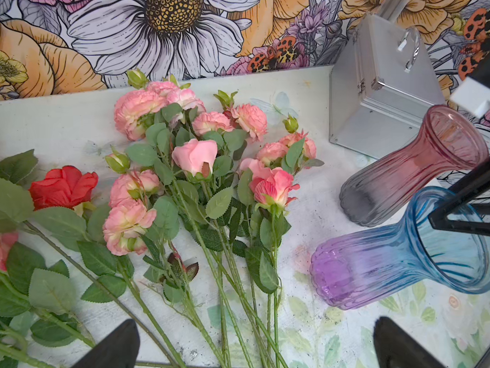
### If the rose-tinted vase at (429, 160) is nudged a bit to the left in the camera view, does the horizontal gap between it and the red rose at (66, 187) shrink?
yes

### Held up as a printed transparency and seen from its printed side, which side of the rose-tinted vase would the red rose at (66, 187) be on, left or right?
left

